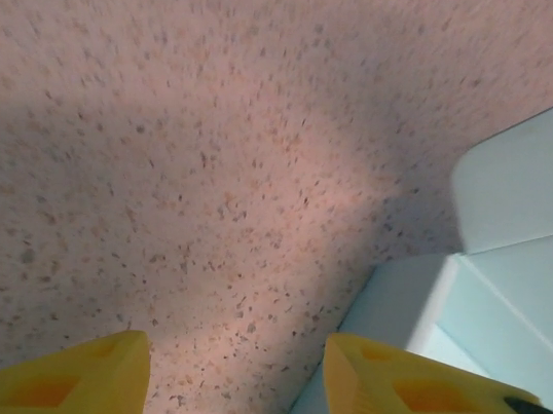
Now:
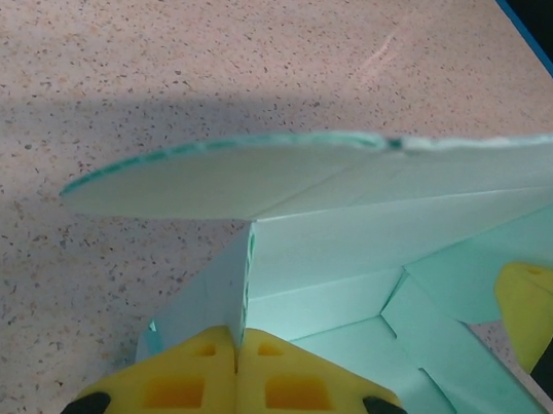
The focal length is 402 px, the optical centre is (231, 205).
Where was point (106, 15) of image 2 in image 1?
out of view
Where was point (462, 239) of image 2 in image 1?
out of view
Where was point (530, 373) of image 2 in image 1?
moved
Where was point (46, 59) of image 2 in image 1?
[161, 1]
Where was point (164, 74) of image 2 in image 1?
[303, 31]
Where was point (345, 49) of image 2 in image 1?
[515, 4]
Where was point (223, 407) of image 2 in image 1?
on the gripper
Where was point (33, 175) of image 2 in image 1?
[147, 170]
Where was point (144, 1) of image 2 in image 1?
out of view
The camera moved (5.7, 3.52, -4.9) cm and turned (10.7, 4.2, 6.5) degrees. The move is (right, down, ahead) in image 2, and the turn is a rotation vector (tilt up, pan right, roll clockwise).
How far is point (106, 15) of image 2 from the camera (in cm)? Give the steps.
Match in image 1: out of view, so can't triangulate
Estimated depth: about 26.9 cm
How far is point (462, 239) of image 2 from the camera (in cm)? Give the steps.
Match in image 1: out of view, so can't triangulate
Estimated depth: about 17.6 cm
